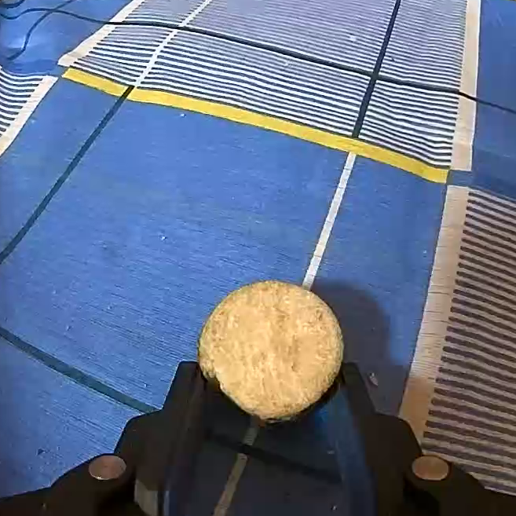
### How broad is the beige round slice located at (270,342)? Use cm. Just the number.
3.2

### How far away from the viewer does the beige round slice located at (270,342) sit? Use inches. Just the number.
4.3

